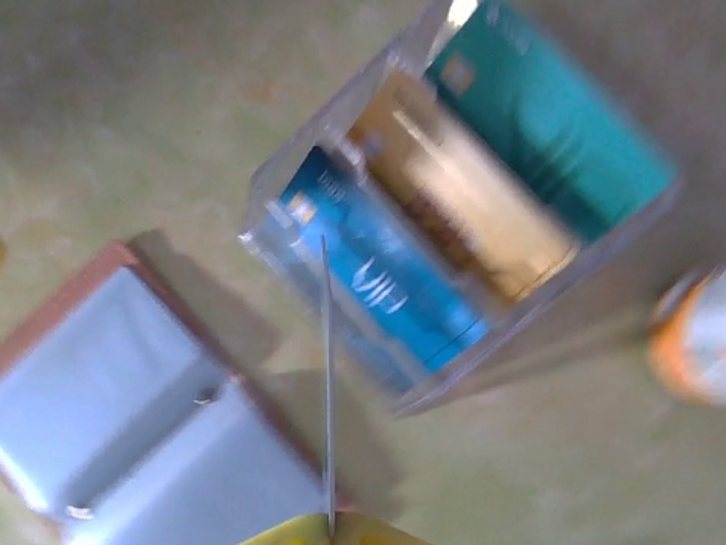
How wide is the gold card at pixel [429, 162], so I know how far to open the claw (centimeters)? 3.6
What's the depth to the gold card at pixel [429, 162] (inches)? 8.2
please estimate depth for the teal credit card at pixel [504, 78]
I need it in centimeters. 19.8
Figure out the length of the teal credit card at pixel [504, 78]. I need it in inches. 3.3
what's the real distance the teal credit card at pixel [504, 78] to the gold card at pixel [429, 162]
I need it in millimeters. 36
